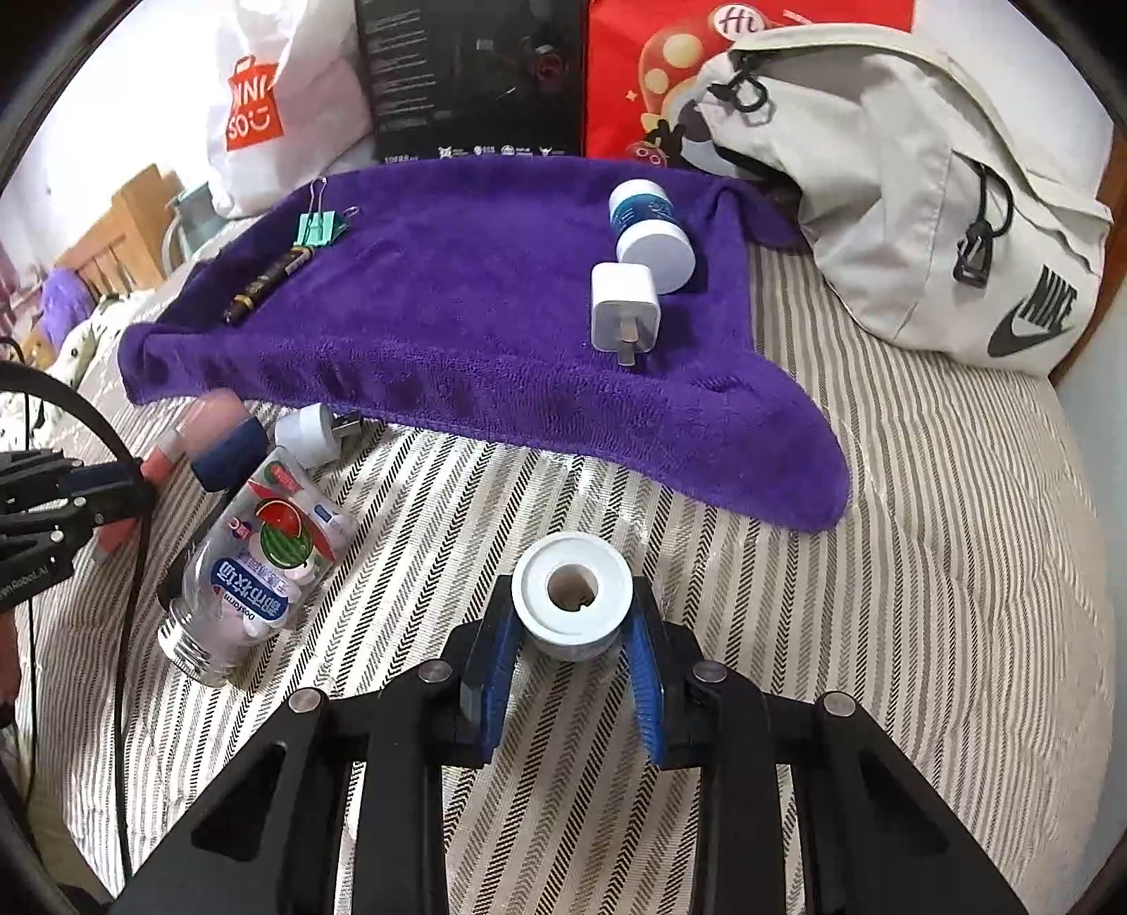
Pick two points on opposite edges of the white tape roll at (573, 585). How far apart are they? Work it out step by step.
Real size ≈ 2.9 cm
Opposite edges: (513, 574), (625, 615)
Size in pixels = sqrt((625 - 513)^2 + (615 - 574)^2) = 119 px
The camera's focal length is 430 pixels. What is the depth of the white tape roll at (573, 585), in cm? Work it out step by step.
Distance = focal length * real size / size in pixels = 430 * 2.9 / 119 = 10.5 cm
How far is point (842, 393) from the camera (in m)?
0.172
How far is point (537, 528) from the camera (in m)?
0.138
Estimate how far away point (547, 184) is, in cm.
23.9
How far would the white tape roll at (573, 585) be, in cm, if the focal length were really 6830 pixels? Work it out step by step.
Distance = focal length * real size / size in pixels = 6830 * 2.9 / 119 = 166.4 cm
